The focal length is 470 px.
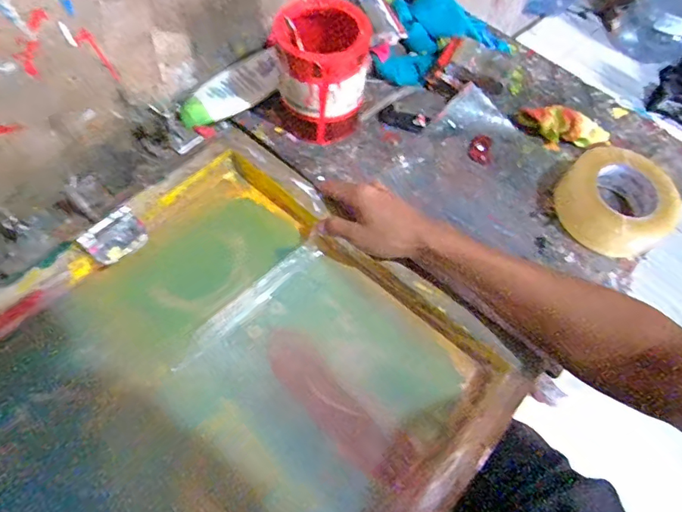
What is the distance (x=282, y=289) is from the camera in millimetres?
516

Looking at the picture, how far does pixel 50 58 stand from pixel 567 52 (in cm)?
165.8

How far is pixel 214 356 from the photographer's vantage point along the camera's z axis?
19.12 inches

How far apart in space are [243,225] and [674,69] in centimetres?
171.9

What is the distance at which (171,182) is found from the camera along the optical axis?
0.55 meters

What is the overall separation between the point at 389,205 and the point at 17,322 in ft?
1.30

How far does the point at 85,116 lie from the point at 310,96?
10.58 inches

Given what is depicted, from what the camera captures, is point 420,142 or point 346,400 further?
point 420,142

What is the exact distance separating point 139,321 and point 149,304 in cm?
2.0

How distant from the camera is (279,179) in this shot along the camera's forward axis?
56.1cm

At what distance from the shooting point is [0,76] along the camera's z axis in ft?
1.52

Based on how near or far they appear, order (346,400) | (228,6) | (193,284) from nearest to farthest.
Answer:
1. (346,400)
2. (193,284)
3. (228,6)

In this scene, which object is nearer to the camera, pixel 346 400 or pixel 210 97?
pixel 346 400

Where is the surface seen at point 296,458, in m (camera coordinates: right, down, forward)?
(-0.043, 0.196, 0.459)

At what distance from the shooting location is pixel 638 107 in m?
1.56

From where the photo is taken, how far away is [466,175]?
2.015 ft

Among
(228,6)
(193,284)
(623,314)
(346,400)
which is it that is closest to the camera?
(623,314)

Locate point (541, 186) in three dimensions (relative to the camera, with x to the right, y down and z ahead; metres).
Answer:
(0.262, -0.090, 0.608)

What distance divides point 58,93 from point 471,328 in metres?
0.51

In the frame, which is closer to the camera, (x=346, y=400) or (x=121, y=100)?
(x=346, y=400)

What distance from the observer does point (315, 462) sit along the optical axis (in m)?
0.46

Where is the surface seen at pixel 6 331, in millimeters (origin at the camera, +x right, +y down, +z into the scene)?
(-336, 76, 478)

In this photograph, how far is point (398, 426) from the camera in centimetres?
47.1
